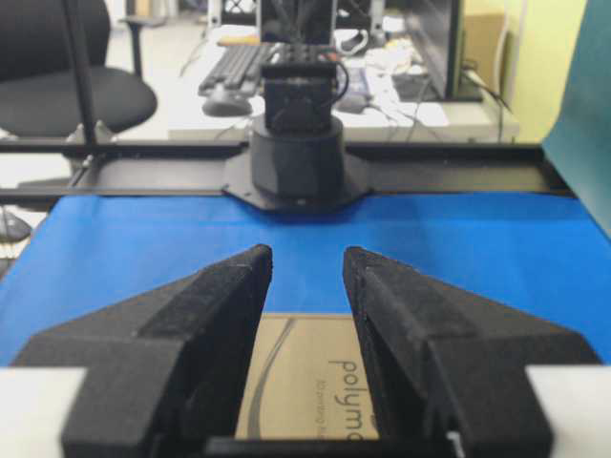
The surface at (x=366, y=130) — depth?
It's about 0.96 m away.

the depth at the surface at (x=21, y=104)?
Somewhere near 1.37 m.

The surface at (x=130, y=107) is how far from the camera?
It's roughly 1.39 m from the lens.

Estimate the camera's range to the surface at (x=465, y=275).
0.51 m.

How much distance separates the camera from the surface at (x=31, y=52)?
1.50 m, roughly.

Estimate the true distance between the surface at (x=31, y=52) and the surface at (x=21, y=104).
Estimated: 0.21 m.

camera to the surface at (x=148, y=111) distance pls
It's 1.43 m away.

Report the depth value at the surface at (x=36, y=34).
That's 1.49 m.

